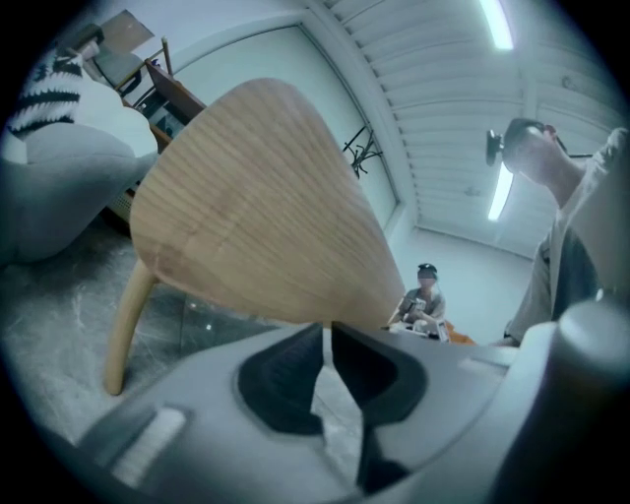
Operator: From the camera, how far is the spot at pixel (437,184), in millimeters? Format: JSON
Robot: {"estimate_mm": 2123}
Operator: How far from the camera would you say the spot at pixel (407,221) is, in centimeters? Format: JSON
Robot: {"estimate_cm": 280.2}
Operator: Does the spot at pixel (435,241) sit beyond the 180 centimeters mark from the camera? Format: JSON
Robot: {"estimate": true}
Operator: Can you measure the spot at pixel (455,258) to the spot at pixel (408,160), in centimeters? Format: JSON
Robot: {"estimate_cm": 215.6}
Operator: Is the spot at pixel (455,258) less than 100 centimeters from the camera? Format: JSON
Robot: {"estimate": false}
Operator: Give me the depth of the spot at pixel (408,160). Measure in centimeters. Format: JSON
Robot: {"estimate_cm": 211.7}
